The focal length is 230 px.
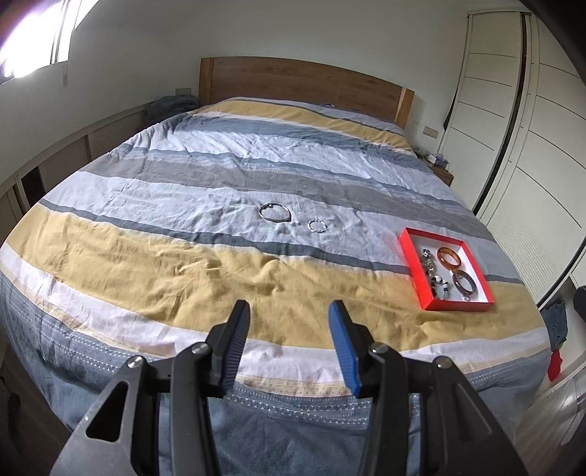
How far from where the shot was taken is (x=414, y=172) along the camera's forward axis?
0.970m

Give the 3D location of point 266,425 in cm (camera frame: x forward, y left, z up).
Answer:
(17.2, 2.4, -18.0)

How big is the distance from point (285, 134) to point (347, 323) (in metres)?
1.110

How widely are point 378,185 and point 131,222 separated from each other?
737 mm

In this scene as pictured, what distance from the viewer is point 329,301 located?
0.331 m

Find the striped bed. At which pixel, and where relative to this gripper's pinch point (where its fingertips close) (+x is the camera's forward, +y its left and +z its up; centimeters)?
(183, 264), offset (21.1, 17.5, 0.6)

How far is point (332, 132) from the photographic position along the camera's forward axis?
123.0 centimetres

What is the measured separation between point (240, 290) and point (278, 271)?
2.80 inches

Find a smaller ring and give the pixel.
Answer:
(317, 225)

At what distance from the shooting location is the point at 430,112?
5.078 feet

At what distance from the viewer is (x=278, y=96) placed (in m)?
1.560

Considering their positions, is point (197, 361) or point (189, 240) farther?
point (189, 240)

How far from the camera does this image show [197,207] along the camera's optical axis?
46.0cm

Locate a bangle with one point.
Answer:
[275,212]

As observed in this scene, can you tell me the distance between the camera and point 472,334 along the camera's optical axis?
0.309 m

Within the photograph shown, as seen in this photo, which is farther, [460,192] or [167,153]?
[460,192]

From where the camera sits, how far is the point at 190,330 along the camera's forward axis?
266 mm

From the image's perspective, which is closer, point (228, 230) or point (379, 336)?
point (379, 336)

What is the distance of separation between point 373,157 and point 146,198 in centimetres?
99.2

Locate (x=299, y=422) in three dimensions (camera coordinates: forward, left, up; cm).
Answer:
(19.4, -1.0, -19.5)
